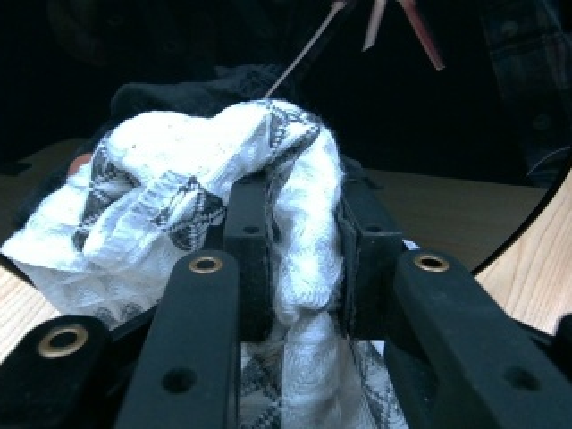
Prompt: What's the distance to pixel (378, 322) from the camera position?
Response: Looks like 86 mm.

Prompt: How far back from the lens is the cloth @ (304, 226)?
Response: Estimated at 82 mm.

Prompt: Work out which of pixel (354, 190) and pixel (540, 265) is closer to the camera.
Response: Pixel (354, 190) is the nearer one.

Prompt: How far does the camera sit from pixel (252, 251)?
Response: Estimated at 73 mm.

